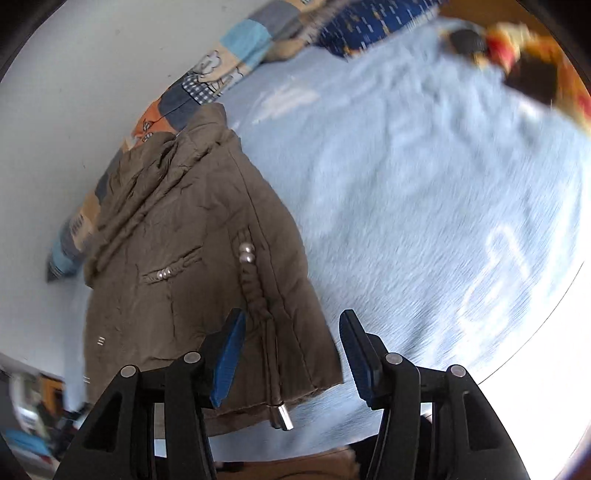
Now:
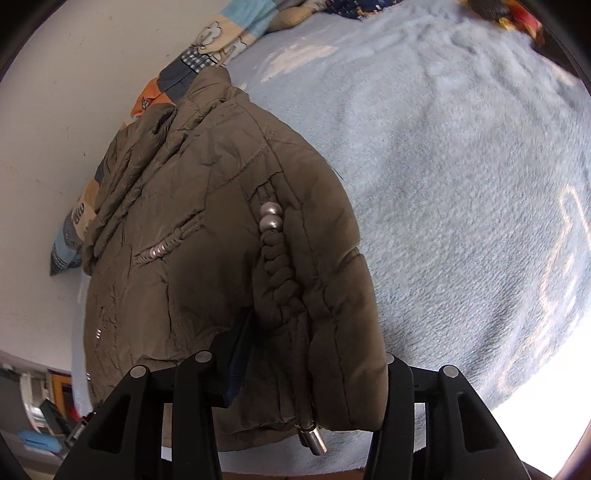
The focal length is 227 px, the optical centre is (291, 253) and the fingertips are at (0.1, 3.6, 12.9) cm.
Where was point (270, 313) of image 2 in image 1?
[247, 319]
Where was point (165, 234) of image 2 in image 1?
[170, 261]
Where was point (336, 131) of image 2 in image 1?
[305, 186]
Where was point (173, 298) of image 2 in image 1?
[176, 312]
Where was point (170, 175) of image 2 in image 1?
[173, 210]
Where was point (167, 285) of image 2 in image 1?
[171, 301]
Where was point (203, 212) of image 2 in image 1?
[201, 247]
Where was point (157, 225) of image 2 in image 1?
[163, 253]
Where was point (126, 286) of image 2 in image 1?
[134, 300]
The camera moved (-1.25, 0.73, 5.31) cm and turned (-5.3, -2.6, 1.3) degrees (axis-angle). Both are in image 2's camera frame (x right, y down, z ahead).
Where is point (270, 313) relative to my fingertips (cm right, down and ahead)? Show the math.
In image 1: (247, 319)
Lens distortion: too large to triangulate
Depth: about 10.1 cm
Right of the camera = (x - centre x) * depth / focal length = (270 - 291) * 10.1 / 227 = -0.9 cm
Down from the camera = (y - centre y) * depth / focal length = (313 - 253) * 10.1 / 227 = 2.7 cm
Offset = (right, down, depth) - fingertips = (-0.9, 2.7, 10.1) - (0.1, 3.6, 12.9) = (-1.0, -0.9, -2.8) cm
Would the fingertips close on that exact spot? maybe
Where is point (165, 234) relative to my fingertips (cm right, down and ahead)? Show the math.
In image 1: (170, 261)
Lens distortion: large, but it mostly cancels out here
With the camera's turn undone = (170, 261) rotated by (5.3, 2.6, -1.3) degrees = (183, 243)
Parallax in x = 183 - 165 = 18 px
Pixels from centre = 183 - 291 = -108 px
Depth = (focal length * move right - pixels from centre * move ahead) / parallax = (227 * (-1.25) - (-108) * 5.31) / 18 = (-283.75 - (-573.48)) / 18 = 289.73 / 18 = 16.1 cm
Right of the camera: about -10.1 cm
Down from the camera: about -1.6 cm
Offset = (right, down, depth) - fingertips = (-10.1, -1.6, 16.1) - (0.1, 3.6, 12.9) = (-10.2, -5.2, 3.2) cm
Would the fingertips close on that exact spot? no
